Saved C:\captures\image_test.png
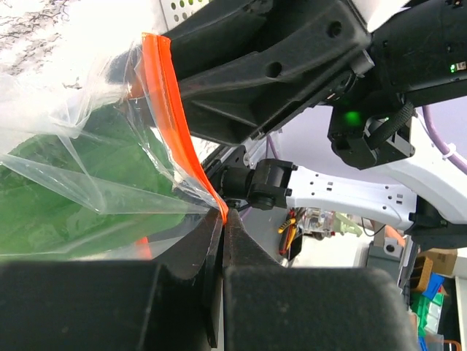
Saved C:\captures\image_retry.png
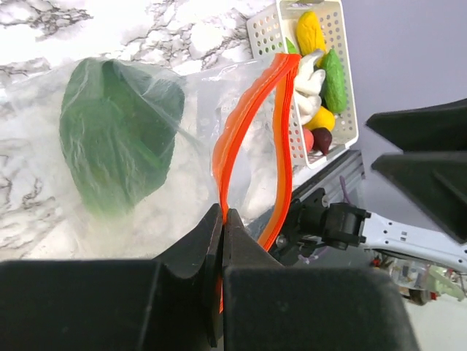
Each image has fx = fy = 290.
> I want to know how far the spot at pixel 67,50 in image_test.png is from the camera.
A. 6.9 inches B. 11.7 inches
B
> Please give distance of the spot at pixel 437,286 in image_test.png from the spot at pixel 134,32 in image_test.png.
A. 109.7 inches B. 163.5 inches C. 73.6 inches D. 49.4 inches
A
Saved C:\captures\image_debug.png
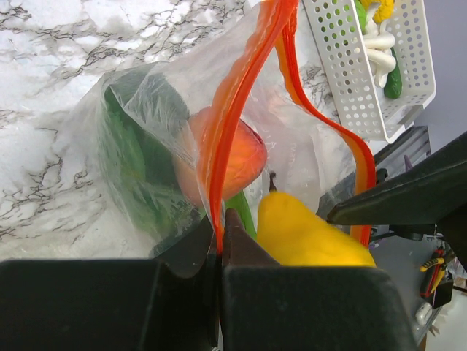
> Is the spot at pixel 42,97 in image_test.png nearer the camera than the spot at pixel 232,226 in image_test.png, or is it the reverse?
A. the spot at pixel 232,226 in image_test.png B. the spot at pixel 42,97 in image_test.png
A
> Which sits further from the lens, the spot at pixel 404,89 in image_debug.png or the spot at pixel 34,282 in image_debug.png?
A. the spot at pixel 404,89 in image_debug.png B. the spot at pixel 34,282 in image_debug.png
A
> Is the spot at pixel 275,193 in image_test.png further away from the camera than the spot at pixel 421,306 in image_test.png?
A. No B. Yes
A
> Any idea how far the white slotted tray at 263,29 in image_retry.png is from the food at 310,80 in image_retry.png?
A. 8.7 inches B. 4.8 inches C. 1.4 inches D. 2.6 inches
B
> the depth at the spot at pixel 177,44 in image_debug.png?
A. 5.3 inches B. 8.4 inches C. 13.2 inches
C
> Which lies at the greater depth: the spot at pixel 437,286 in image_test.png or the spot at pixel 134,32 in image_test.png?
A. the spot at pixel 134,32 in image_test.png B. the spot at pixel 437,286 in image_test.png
B
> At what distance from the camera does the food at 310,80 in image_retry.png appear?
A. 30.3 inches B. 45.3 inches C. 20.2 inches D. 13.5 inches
C
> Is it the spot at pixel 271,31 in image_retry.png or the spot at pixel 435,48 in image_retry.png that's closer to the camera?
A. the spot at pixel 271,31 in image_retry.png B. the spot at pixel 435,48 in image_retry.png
A
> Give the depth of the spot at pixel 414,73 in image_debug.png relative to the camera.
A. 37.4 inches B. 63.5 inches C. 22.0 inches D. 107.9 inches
C
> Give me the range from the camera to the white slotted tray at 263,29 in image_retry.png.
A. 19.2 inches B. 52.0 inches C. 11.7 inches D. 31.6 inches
A
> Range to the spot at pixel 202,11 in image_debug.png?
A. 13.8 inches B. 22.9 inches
A
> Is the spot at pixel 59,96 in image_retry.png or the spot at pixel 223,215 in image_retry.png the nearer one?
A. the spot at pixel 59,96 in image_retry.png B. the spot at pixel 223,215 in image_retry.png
B
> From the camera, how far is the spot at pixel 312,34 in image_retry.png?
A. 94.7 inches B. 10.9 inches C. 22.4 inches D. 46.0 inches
C
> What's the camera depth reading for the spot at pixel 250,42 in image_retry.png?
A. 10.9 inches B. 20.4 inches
B
